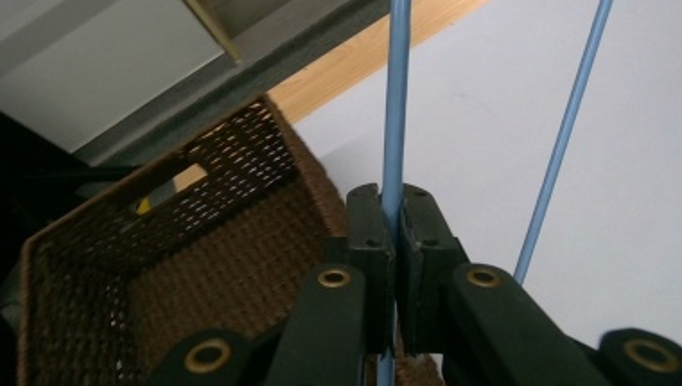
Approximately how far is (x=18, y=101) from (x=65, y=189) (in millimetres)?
305

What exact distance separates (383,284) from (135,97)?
1.569 metres

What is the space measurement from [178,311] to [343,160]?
234 millimetres

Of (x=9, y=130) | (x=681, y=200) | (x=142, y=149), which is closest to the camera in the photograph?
(x=681, y=200)

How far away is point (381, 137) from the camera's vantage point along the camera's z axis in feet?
1.378

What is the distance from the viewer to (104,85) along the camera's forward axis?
1.326m

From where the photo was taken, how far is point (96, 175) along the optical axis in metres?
1.284

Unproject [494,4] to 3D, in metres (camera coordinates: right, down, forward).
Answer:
(0.177, -0.218, 0.444)

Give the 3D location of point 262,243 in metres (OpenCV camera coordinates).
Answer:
(-0.081, 0.052, 0.409)

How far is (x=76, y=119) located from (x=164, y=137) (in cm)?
28.5

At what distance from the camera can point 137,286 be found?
0.435m

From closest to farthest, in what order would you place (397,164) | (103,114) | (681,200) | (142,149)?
(397,164)
(681,200)
(103,114)
(142,149)

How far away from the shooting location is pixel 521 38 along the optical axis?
413mm

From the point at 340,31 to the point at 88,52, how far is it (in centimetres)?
83.6

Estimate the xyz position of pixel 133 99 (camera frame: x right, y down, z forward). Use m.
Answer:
(-0.746, -0.337, 1.409)

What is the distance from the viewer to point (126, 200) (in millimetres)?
364

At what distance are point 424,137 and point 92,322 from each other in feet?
1.214

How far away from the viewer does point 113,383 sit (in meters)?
0.353

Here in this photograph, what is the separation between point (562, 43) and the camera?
0.394 metres

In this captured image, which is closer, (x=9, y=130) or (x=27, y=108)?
(x=9, y=130)

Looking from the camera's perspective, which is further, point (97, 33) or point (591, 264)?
point (97, 33)

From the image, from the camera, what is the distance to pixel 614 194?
0.320 metres

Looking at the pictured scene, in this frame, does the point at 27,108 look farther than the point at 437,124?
Yes
